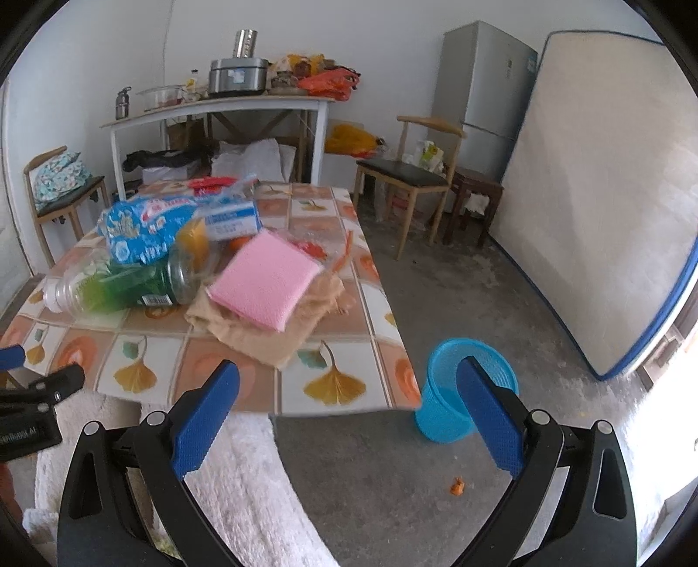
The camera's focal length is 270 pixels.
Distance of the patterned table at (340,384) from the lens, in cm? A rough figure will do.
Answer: 23cm.
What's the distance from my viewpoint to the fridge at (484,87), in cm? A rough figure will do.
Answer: Depth: 132cm.
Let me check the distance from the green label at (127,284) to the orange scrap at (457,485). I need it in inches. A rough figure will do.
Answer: Straight line: 32in.
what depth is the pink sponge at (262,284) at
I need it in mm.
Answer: Roughly 262mm from the viewpoint.
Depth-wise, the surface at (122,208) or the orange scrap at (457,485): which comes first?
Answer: Looks like the surface at (122,208).
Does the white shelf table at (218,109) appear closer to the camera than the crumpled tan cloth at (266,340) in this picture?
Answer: No
